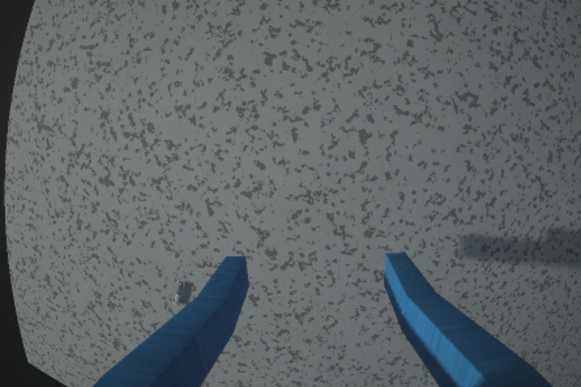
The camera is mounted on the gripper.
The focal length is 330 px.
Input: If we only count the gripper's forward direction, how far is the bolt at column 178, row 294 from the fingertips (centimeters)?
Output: Roughly 5.3 cm.
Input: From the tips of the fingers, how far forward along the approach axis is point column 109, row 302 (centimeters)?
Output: Roughly 5.7 cm.
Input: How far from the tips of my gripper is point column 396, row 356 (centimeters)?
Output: Roughly 12.6 cm.
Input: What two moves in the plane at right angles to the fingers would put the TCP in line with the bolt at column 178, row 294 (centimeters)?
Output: Left: 8.2 cm; down: 4.6 cm.
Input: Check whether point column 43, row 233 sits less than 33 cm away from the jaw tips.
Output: Yes.
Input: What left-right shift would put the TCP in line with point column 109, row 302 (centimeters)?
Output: Left: 14.1 cm.
